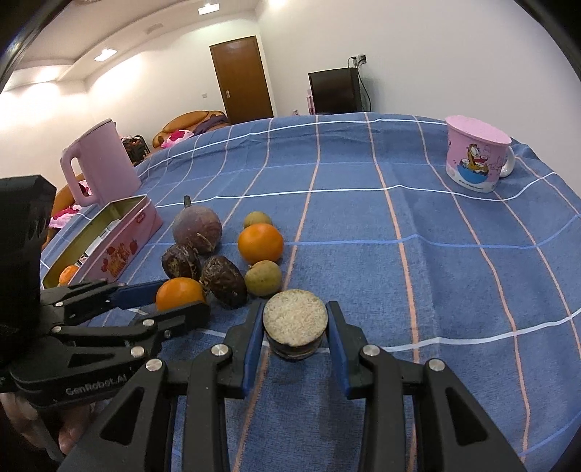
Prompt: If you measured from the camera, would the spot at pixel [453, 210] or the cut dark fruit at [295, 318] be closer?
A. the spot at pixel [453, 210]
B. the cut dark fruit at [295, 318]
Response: B

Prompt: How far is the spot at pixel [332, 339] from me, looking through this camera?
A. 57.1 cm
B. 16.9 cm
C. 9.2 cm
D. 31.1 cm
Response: C

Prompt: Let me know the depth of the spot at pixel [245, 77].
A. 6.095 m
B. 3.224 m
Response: B

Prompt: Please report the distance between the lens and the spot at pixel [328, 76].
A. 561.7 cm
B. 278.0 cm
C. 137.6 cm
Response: C

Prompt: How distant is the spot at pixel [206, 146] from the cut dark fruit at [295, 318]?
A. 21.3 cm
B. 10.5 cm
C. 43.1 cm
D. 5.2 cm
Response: C

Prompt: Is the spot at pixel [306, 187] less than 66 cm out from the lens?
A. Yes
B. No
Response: A

